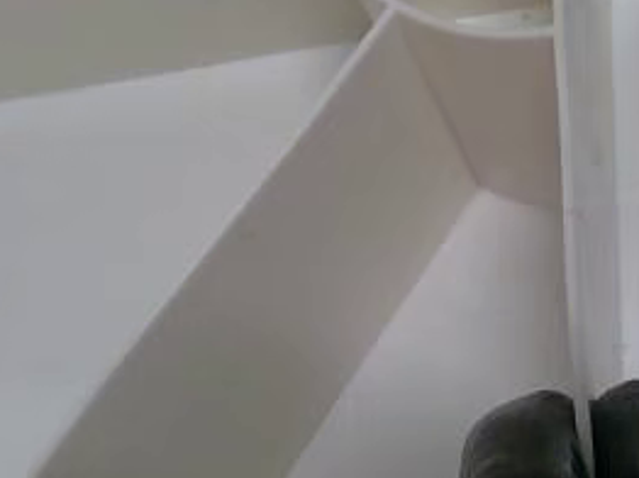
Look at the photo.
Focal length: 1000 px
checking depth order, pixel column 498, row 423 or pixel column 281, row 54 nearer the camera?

Pixel column 498, row 423.

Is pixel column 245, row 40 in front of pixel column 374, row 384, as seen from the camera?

No.

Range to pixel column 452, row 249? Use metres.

~0.154 meters.

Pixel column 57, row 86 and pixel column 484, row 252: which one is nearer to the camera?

Pixel column 484, row 252.

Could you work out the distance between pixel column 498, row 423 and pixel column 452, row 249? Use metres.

~0.073 meters.

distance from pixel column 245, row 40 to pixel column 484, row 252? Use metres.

~0.053 meters.

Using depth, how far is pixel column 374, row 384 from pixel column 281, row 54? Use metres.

~0.057 meters.

